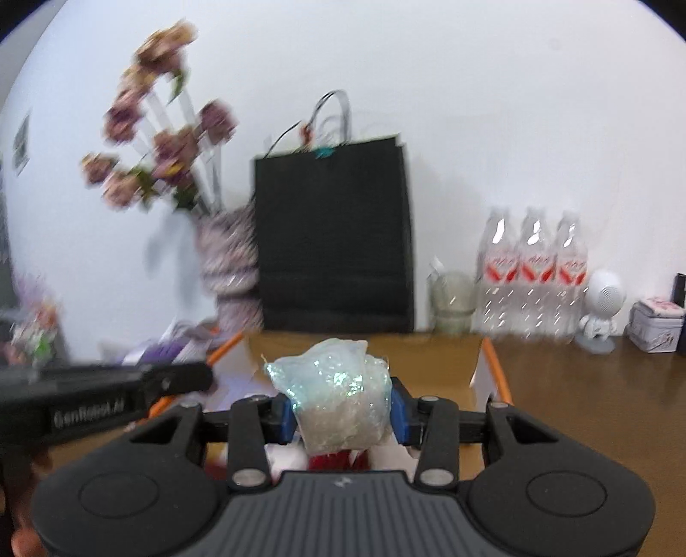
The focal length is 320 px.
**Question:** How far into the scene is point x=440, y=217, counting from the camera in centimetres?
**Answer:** 51.7 centimetres, roughly.

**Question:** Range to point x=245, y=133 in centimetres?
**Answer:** Roughly 56.4 centimetres from the viewpoint.

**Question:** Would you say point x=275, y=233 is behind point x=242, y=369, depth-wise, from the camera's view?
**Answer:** Yes.

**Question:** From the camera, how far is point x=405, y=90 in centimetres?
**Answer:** Roughly 44.9 centimetres from the viewpoint.

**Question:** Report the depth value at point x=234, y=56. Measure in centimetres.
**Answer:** It's 50.1 centimetres away.

